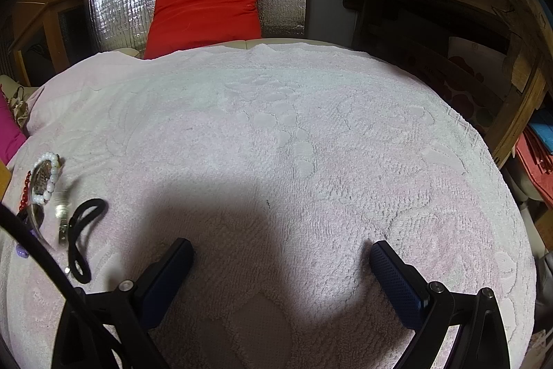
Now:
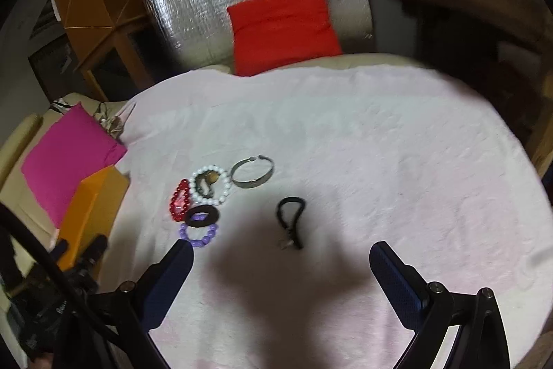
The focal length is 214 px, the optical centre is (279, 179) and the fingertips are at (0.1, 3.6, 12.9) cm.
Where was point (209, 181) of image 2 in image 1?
[47, 173]
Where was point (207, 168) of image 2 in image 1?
[44, 157]
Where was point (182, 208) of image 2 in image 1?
[21, 207]
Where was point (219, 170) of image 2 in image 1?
[51, 159]
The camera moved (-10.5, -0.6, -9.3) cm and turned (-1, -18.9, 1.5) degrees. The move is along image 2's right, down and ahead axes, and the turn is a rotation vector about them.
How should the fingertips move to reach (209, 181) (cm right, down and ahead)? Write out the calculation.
Same point in image 1: (47, 173)
Lens distortion: too large to triangulate
Depth by eye ≈ 30.3 cm
Right of the camera ≈ -10.3 cm
Down from the camera ≈ 0.3 cm
Offset = (right, down, depth) − fingertips = (-10.3, 0.3, 30.3) − (0.1, 3.6, 12.9) = (-10.4, -3.3, 17.4) cm
If I closed now, would that point be between the fingertips? no
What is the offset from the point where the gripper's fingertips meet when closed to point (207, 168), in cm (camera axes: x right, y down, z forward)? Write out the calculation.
Same point in image 1: (44, 157)
Lens distortion: too large to triangulate
Depth by eye ≈ 29.8 cm
Right of the camera ≈ -10.5 cm
Down from the camera ≈ -1.6 cm
Offset = (right, down, depth) − fingertips = (-10.5, -1.6, 29.8) − (0.1, 3.6, 12.9) = (-10.6, -5.2, 16.9) cm
If I closed now, would that point be between the fingertips? no
